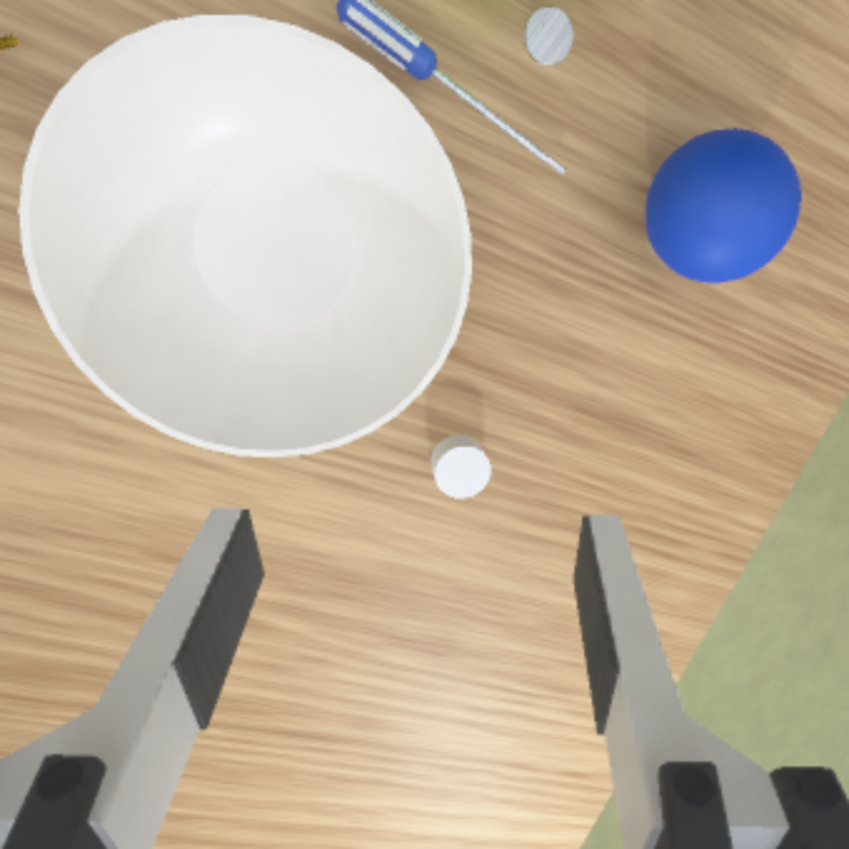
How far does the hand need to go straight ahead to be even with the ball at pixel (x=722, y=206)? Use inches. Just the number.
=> 7.0
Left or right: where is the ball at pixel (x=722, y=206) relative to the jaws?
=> right
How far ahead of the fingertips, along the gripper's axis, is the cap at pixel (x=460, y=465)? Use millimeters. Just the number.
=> 170
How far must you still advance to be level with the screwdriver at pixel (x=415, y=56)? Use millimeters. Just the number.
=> 214
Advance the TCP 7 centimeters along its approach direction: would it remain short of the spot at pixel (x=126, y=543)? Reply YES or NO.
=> YES.
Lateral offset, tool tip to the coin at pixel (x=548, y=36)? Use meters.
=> right by 0.042
